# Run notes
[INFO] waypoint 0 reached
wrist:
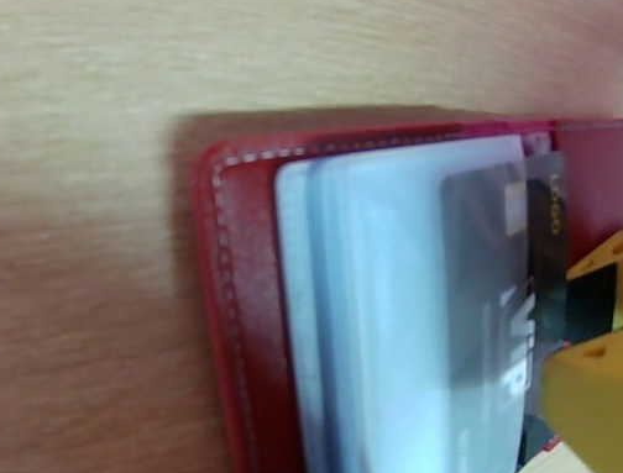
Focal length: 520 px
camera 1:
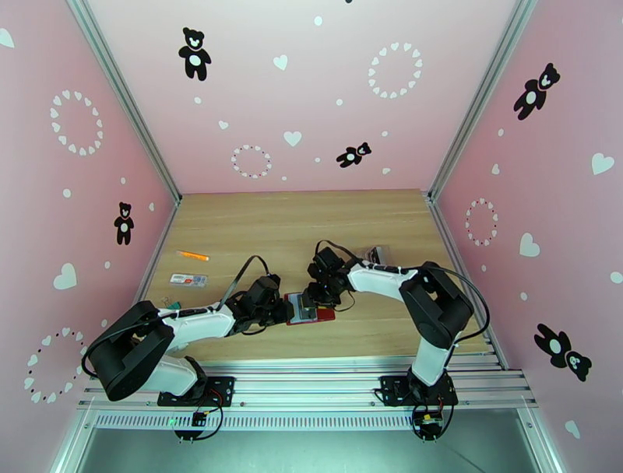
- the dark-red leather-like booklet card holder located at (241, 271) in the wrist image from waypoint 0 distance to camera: 80mm.
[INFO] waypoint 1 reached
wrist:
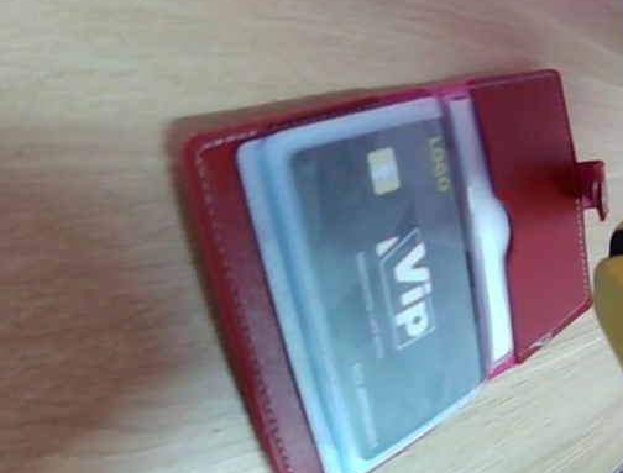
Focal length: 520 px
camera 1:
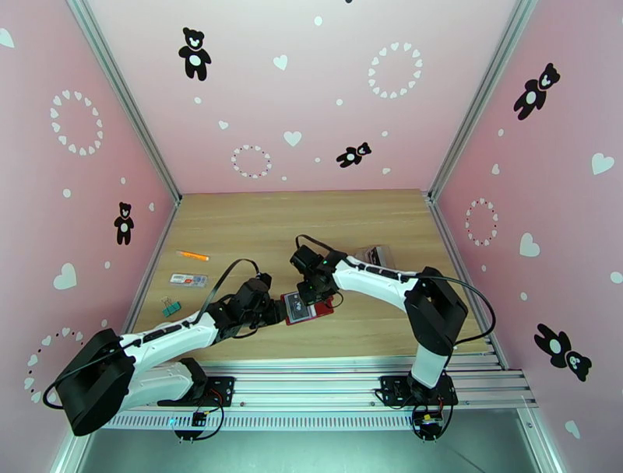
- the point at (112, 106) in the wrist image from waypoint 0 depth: 71mm.
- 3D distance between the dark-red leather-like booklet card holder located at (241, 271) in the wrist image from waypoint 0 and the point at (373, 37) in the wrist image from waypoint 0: 52mm.
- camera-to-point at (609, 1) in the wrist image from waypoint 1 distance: 234mm.
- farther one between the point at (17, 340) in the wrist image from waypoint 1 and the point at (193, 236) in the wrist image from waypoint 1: The point at (193, 236) in the wrist image from waypoint 1.
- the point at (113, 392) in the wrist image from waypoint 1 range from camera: 108mm.
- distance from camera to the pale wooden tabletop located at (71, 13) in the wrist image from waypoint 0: 65mm.
